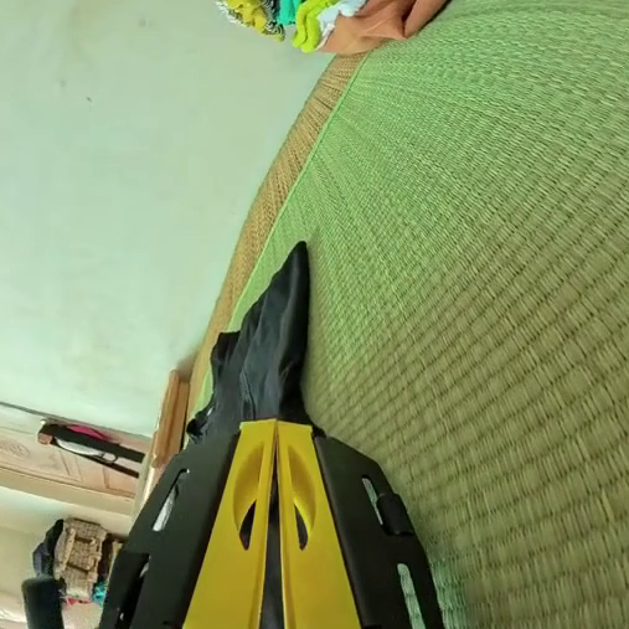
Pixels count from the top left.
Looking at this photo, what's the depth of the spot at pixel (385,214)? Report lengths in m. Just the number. 0.24
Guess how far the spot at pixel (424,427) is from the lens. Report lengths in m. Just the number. 0.14
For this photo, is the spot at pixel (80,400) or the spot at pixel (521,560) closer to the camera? spot at pixel (521,560)
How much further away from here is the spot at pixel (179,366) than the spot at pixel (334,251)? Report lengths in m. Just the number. 0.87
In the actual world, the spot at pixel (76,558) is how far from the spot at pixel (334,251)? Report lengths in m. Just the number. 3.00
